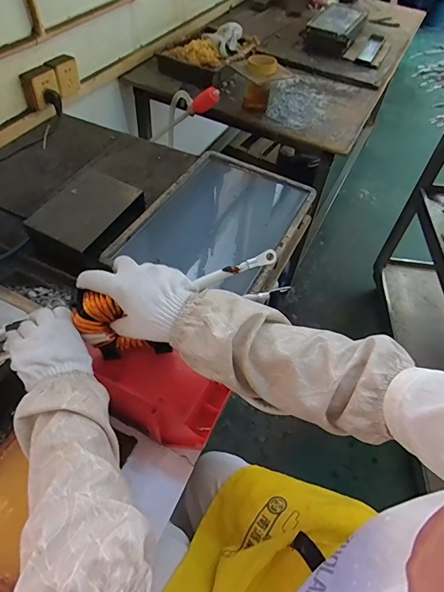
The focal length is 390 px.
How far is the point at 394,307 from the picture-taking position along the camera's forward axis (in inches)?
62.87

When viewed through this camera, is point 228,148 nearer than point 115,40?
No

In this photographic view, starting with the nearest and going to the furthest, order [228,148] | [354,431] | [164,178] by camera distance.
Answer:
[354,431] → [164,178] → [228,148]

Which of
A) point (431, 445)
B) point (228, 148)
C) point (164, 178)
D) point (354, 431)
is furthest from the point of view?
point (228, 148)

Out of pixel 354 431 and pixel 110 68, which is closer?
pixel 354 431

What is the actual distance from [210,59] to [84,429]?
1365mm

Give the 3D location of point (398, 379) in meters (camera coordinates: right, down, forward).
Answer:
(0.167, 0.079, 0.372)

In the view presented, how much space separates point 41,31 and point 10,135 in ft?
0.902

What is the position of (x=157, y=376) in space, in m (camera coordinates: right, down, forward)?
(-0.087, 0.109, 0.529)

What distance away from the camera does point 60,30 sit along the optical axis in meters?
1.061

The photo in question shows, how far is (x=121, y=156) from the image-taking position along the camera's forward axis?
3.406 ft

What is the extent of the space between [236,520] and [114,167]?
84.7 cm

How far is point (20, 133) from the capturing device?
1078 millimetres

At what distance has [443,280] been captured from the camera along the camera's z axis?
3.926 feet

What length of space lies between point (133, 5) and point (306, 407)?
1451 mm

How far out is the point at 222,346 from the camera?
0.390 metres

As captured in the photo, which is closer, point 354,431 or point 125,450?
point 354,431

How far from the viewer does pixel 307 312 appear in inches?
67.56

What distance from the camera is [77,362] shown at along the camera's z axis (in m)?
0.436

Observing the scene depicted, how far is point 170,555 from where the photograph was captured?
55.1 cm

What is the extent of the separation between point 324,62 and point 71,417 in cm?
166.0

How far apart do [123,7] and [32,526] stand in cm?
147.0

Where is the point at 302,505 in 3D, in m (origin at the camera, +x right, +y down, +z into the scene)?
(0.120, 0.314, 0.587)
